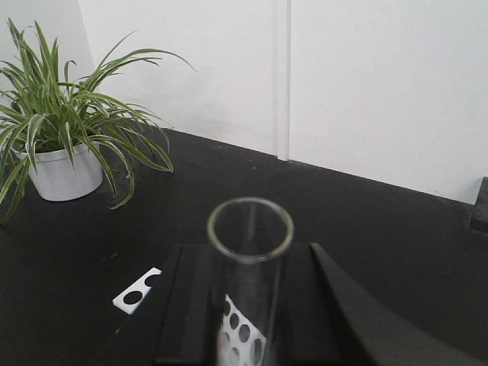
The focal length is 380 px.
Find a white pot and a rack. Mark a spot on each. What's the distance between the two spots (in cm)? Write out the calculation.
White pot: at (60, 171), depth ≈ 79.6 cm
Rack: at (138, 290), depth ≈ 48.1 cm
Difference in the image plane ≈ 29.1 cm
Depth difference = 79.6 − 48.1 = 31.5 cm
Total distance = √(difference in the image plane² + depth difference²) = √(29.1² + 31.5²) = 42.9 cm
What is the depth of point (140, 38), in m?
1.089
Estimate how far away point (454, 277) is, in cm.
59.5
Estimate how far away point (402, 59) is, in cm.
72.0
